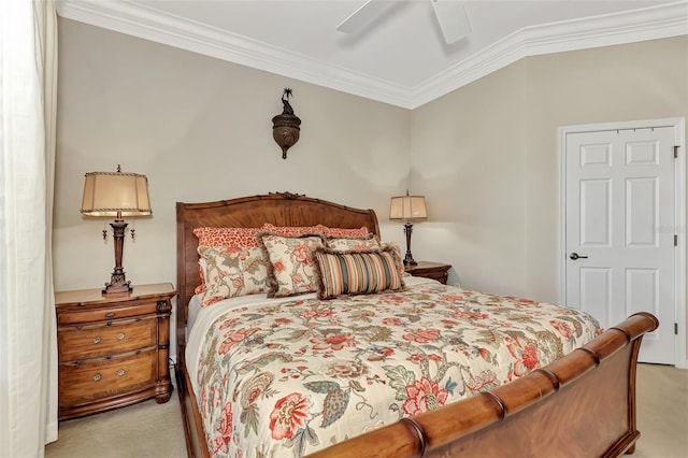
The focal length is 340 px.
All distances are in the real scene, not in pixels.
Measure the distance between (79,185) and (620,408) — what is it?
142 inches

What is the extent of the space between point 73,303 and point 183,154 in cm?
140

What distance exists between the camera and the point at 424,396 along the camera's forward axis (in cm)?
112

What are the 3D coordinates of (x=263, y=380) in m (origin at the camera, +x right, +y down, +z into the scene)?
(-0.25, 0.47, 1.07)

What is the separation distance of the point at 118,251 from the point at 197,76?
163 cm

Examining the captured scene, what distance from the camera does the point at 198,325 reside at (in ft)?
6.79

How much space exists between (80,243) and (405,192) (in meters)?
3.34

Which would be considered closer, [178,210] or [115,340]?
[115,340]

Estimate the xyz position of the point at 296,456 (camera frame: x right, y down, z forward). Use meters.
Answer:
(-0.12, 0.58, 0.87)

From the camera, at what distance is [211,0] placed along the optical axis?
2.60 metres

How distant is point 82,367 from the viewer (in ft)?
6.91

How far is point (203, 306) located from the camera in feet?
7.34

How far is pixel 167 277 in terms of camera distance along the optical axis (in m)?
2.83

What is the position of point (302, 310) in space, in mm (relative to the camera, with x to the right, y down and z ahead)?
(-235, 461, 1947)

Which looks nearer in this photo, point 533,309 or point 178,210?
point 533,309

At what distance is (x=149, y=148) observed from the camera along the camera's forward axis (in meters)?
2.78

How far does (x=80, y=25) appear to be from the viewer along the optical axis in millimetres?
2539

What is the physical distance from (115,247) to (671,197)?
4411mm

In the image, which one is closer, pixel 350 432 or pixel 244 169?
pixel 350 432

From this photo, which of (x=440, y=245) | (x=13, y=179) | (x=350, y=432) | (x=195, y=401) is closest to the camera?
(x=350, y=432)

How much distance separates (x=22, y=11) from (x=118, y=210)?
1.10 m

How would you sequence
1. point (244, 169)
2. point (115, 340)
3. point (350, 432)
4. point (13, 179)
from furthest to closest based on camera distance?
point (244, 169), point (115, 340), point (13, 179), point (350, 432)

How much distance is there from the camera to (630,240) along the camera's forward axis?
3.05 m
